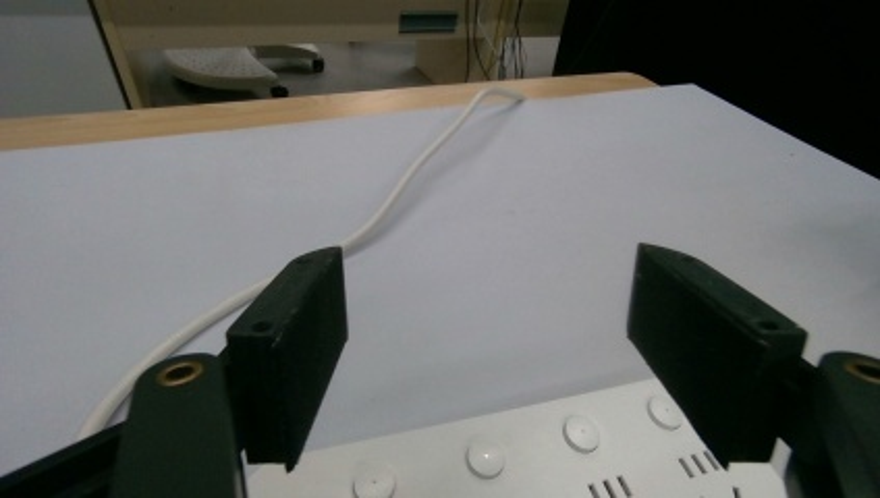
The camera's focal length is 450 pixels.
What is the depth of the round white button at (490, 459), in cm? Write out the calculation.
Actual size ≈ 1.3 cm
Endpoints: (468, 459), (503, 459)
Apparent size = 503 - 468 = 35 px
Distance = focal length * actual size / apparent size = 450 * 1.3 / 35 = 16.7 cm
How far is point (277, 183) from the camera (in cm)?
32.6
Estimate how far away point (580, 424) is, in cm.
18.1
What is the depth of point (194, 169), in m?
0.328
